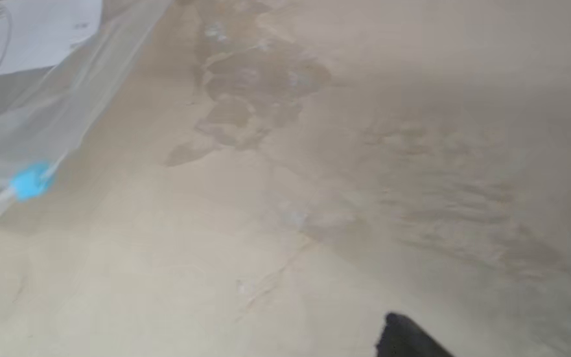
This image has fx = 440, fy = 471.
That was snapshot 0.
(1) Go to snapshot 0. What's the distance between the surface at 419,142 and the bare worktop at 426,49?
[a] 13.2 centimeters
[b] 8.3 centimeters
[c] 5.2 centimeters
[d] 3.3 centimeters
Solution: c
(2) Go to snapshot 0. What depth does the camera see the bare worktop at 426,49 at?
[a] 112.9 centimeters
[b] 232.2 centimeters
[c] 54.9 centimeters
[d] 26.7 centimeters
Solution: d
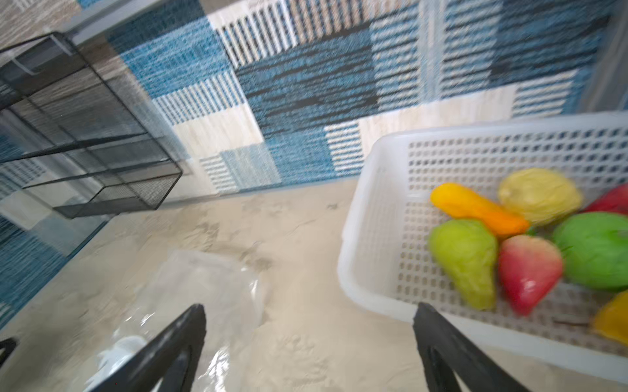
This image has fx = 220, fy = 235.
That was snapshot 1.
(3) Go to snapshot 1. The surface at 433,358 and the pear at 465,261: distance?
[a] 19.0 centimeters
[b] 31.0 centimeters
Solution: a
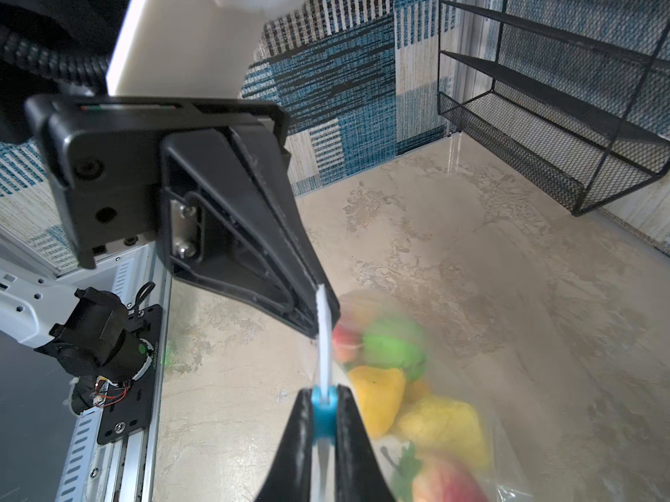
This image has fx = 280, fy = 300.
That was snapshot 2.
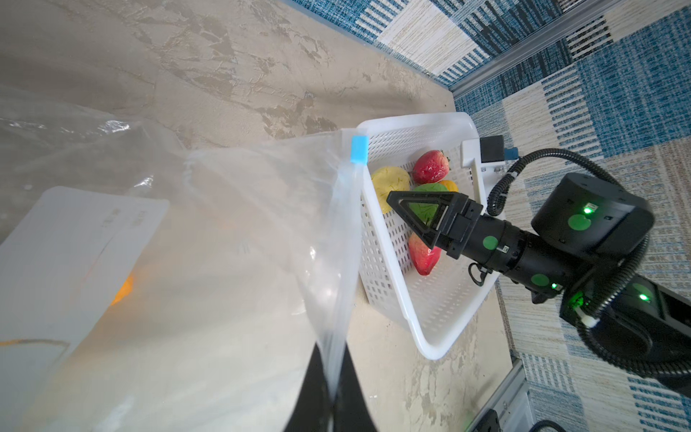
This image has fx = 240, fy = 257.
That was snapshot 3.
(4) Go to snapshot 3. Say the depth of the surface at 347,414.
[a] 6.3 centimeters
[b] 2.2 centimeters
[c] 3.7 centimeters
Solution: a
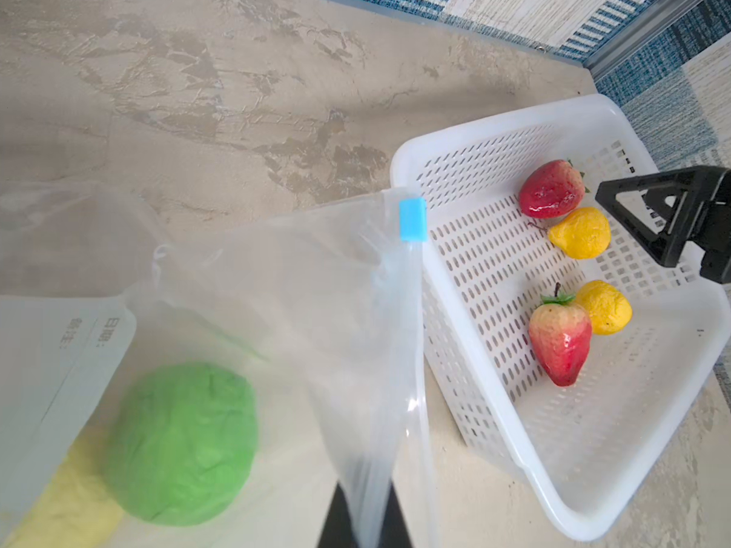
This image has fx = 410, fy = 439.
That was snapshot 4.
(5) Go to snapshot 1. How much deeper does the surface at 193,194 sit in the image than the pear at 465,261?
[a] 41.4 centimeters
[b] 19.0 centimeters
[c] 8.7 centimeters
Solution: a
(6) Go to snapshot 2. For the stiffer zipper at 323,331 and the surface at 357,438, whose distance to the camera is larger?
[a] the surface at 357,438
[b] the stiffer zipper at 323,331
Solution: b
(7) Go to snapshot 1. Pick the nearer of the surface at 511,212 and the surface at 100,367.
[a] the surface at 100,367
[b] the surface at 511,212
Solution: b
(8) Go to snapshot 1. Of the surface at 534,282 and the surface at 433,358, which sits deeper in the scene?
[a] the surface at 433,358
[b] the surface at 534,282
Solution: b
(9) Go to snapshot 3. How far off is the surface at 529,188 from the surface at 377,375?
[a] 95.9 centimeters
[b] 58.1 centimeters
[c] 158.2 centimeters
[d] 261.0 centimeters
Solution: b
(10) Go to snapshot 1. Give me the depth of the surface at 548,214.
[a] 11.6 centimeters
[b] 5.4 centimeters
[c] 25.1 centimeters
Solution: c
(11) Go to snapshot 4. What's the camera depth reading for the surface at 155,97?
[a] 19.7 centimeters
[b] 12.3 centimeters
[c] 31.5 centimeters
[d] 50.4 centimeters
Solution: c
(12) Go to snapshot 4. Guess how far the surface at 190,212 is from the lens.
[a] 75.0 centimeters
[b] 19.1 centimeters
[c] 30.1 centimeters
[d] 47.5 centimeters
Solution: c
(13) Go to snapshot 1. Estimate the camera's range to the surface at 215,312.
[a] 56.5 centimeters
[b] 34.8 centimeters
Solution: b
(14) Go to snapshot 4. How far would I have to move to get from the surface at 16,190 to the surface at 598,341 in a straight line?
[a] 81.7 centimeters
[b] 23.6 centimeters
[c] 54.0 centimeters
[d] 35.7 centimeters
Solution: c
